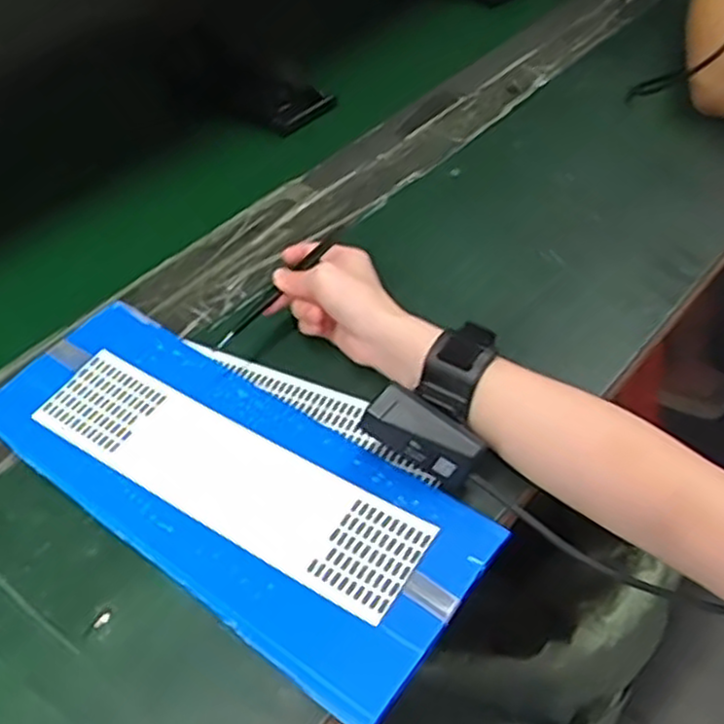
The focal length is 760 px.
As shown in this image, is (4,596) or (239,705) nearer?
(239,705)

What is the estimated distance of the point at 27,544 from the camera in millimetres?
445

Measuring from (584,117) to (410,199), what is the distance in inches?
8.09

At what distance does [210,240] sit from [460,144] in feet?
0.843

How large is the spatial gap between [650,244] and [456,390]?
23.4cm

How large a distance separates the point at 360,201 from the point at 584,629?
0.421 m

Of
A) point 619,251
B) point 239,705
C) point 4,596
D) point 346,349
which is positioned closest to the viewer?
point 239,705

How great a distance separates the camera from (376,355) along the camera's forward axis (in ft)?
1.617

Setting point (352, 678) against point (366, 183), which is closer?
point (352, 678)

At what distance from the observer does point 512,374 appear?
18.07 inches

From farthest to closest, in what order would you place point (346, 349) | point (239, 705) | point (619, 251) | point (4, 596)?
point (619, 251) → point (346, 349) → point (4, 596) → point (239, 705)

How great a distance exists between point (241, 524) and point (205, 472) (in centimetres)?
4.4

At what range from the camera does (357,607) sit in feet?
1.318

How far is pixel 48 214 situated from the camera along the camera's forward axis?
0.916m

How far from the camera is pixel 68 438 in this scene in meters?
0.489

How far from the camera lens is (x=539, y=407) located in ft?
1.470

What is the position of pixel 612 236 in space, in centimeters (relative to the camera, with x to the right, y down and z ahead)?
(19.4, -9.7, 59.2)

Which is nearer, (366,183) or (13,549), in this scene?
(13,549)

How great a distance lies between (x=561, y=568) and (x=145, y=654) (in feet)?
1.391

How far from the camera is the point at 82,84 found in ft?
2.879

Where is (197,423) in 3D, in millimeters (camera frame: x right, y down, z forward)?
(-106, 40, 491)

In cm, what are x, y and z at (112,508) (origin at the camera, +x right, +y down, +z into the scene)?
(-14.8, 8.7, 45.3)

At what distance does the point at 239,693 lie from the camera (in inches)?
14.92
